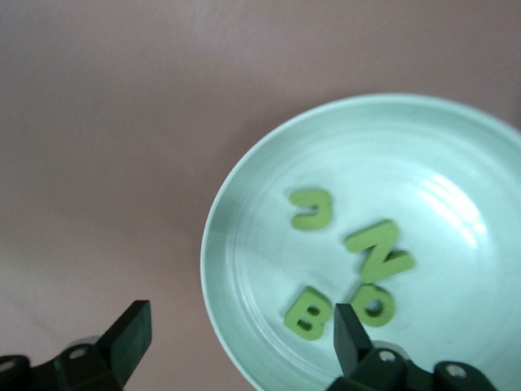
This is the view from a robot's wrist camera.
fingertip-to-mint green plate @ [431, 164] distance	0.128 m
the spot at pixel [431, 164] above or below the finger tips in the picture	above
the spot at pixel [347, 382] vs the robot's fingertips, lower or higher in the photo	lower
